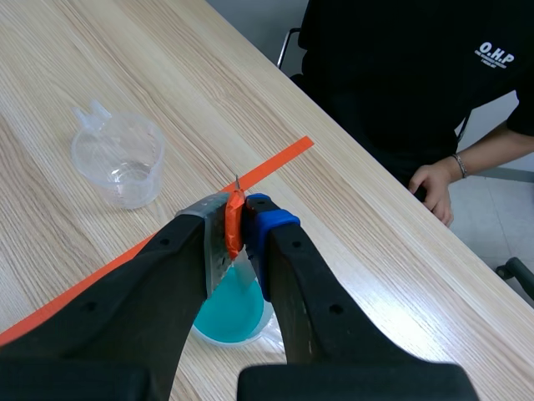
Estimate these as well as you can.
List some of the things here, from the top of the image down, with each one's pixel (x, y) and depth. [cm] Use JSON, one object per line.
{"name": "clear plastic measuring cup", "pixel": [120, 154], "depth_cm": 41.9}
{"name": "orange tape strip", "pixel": [249, 180], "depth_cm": 46.2}

